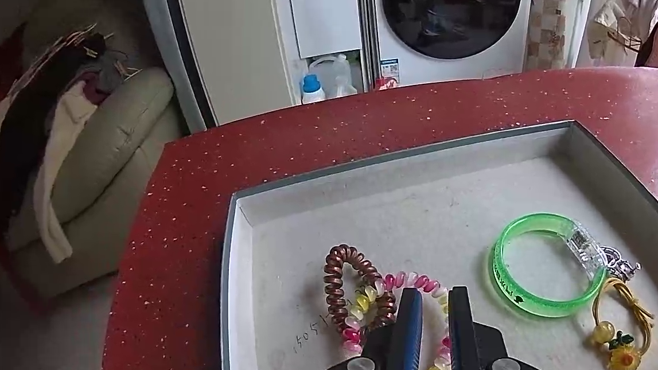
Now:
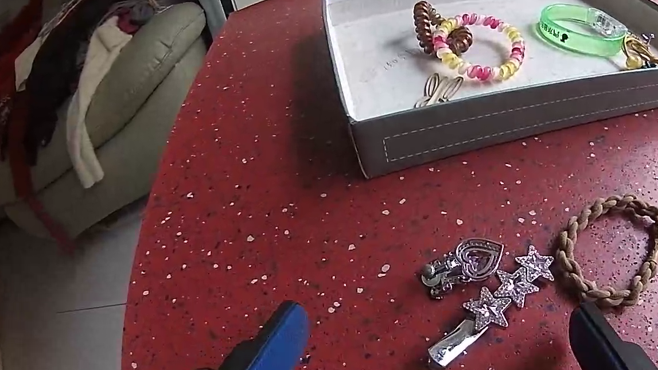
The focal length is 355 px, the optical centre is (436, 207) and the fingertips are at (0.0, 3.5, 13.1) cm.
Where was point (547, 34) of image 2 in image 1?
[499, 287]
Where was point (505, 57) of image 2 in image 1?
[434, 347]
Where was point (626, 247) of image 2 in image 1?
out of view
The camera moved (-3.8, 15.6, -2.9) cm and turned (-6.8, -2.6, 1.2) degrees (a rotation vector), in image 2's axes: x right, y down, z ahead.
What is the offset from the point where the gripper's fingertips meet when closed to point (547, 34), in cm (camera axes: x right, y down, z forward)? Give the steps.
Same point in image 1: (499, 287)
Lens distortion: too large to triangulate
Depth by eye ≈ 24.4 cm
Right of the camera ≈ 8.6 cm
Down from the camera ≈ -13.5 cm
From the fingertips = (right, down, depth) − fingertips = (8.6, -13.5, 24.4) − (0.0, 3.5, 13.1) = (8.6, -17.0, 11.3) cm
If I closed now, would that point be between the fingertips? no
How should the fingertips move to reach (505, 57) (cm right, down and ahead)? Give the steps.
Same point in image 1: (434, 347)
Lens distortion: too large to triangulate
Depth by eye ≈ 22.8 cm
Right of the camera ≈ 4.8 cm
Down from the camera ≈ -10.5 cm
From the fingertips = (right, down, depth) − fingertips = (4.8, -10.5, 22.8) − (0.0, 3.5, 13.1) = (4.8, -14.0, 9.7) cm
If I closed now, would that point be between the fingertips? no
